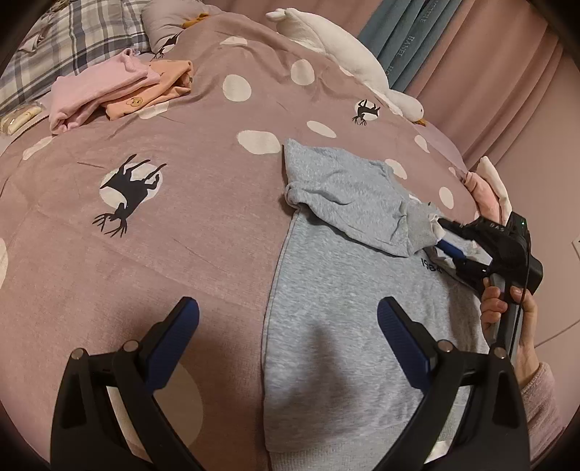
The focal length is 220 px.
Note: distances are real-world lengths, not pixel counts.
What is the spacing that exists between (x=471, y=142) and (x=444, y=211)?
1.142 m

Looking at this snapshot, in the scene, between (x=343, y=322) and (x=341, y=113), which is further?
(x=341, y=113)

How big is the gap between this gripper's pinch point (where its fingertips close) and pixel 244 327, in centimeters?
4.4

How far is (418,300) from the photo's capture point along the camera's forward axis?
227 millimetres

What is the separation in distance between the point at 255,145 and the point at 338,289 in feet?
0.719

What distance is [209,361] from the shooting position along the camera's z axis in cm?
11.8

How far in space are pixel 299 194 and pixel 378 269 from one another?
119mm

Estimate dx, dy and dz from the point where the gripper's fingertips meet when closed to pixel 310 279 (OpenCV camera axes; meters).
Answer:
(0.017, 0.001, 0.058)

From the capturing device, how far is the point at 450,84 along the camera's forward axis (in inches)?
32.13

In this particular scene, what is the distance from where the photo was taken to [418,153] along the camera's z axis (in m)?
0.509

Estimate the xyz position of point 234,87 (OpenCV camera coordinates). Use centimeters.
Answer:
(-11.1, -29.7, 35.7)

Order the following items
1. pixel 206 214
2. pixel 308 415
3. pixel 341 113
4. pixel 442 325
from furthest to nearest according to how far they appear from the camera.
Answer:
1. pixel 341 113
2. pixel 442 325
3. pixel 206 214
4. pixel 308 415

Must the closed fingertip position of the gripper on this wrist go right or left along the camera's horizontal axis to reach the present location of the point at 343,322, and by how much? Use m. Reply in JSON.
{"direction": "right", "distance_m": 0.044}

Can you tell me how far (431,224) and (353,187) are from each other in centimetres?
13.3

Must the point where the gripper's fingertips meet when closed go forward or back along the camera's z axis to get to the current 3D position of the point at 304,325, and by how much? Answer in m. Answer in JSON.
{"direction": "forward", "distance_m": 0.028}

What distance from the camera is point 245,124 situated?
0.317m

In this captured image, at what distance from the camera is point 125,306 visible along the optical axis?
0.113 metres

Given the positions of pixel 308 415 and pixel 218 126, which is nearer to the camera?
pixel 308 415

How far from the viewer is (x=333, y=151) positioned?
334 millimetres

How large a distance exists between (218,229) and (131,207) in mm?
85

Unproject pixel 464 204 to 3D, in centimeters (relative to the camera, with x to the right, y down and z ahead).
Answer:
(53.7, -10.3, 52.7)

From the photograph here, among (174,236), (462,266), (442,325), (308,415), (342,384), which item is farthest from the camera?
(462,266)

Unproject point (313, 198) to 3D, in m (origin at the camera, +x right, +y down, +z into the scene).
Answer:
(0.025, -0.044, 0.244)

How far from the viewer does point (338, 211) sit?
26.0 centimetres

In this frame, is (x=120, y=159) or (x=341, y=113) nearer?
(x=120, y=159)

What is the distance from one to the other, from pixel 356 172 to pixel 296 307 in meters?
0.261

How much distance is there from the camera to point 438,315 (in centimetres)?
22.4
